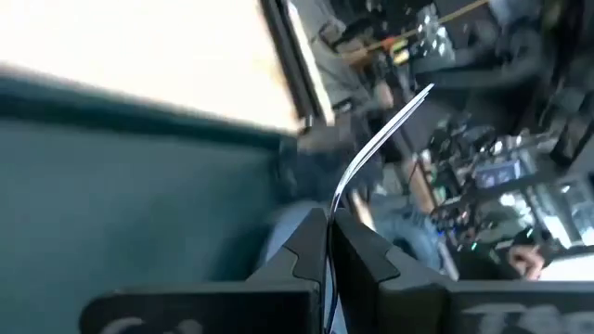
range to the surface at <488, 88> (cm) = 23.4
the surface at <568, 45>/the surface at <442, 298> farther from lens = surface at <568, 45>
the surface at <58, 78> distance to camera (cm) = 19.8
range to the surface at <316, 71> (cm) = 70.8
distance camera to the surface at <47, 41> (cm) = 20.1
